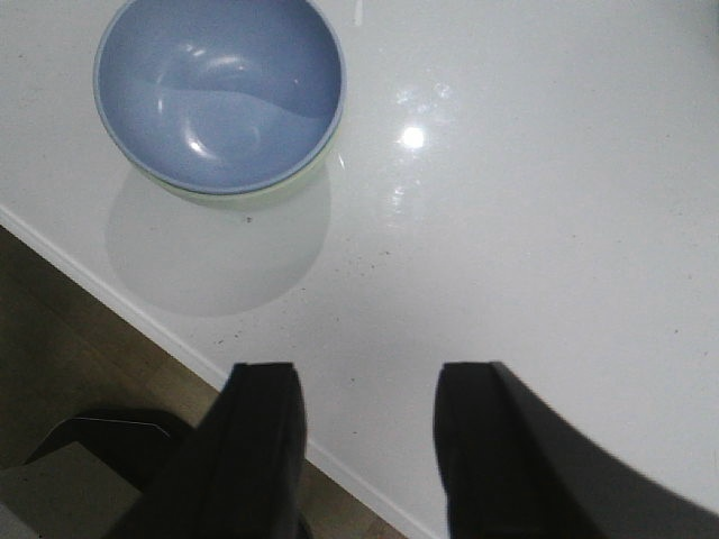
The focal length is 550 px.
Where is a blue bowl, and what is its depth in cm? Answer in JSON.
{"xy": [220, 92], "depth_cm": 36.2}
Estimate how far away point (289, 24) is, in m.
0.34
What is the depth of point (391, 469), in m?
0.31
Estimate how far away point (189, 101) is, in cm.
35.5
